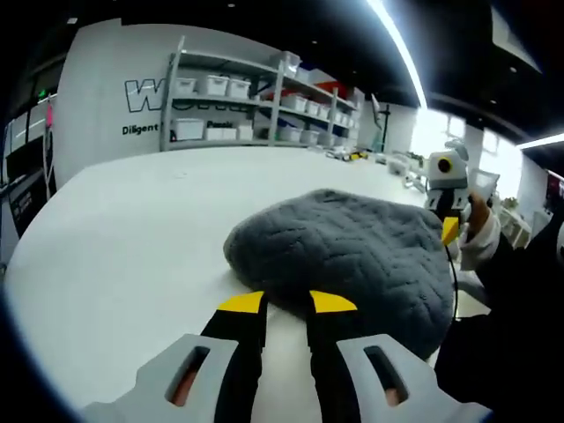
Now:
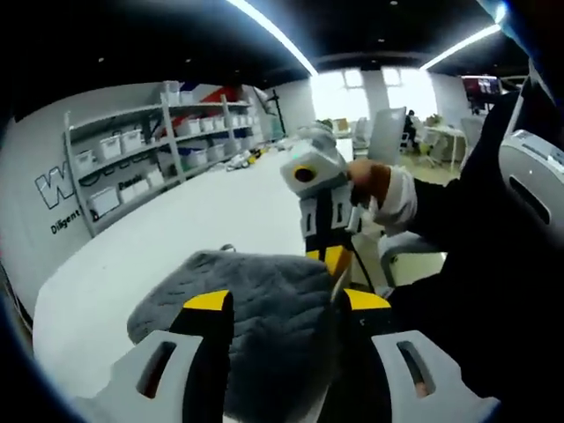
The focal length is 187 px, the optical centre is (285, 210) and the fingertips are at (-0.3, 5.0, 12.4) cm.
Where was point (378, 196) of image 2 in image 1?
[474, 226]
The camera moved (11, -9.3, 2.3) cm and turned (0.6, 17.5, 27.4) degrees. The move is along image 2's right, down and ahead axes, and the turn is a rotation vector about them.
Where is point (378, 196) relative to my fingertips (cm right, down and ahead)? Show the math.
Match in image 1: (474, 226)
Lens distortion: too large to triangulate
Depth by eye ≈ 28.7 cm
Right of the camera ≈ 15.7 cm
Down from the camera ≈ -2.4 cm
Offset = (right, down, depth) - fingertips = (15.7, -2.4, 28.7) - (-0.3, 5.0, 12.4) = (16.0, -7.4, 16.3) cm
Between the fingers? no
